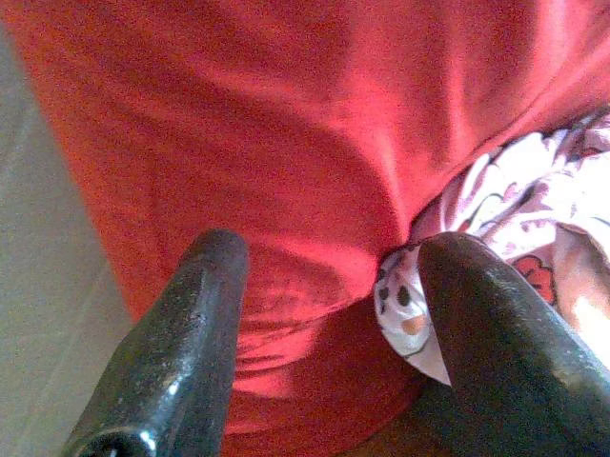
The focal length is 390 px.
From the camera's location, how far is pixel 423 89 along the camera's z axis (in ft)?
0.527

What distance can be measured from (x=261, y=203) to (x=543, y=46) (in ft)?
0.498

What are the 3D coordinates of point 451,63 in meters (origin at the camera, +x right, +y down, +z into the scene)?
(0.058, -0.067, 0.155)

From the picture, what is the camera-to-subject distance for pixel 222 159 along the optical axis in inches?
5.72

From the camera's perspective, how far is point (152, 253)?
0.635 feet

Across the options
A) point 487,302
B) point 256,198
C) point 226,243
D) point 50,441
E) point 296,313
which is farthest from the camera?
point 50,441

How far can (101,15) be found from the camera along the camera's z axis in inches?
4.05

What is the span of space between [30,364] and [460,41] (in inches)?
18.31

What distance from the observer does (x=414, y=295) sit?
1.339 ft

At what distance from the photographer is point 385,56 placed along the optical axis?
0.439 feet

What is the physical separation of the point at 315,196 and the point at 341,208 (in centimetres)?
2.6

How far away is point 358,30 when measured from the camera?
12.0cm

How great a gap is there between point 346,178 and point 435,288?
0.094 metres

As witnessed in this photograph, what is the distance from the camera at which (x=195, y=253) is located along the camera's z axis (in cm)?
8.6

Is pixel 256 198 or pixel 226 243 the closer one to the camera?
pixel 226 243

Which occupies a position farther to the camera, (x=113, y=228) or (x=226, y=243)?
(x=113, y=228)

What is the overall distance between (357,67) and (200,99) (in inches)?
2.12

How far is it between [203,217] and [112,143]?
0.048m

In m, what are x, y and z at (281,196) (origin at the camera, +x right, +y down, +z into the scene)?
(-0.011, -0.015, 0.174)

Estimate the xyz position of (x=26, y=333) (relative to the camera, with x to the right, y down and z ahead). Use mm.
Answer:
(-264, 98, 362)

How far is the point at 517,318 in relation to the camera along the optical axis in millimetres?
65

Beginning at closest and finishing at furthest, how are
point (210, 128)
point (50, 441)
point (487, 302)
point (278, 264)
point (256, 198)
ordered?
1. point (487, 302)
2. point (210, 128)
3. point (256, 198)
4. point (278, 264)
5. point (50, 441)
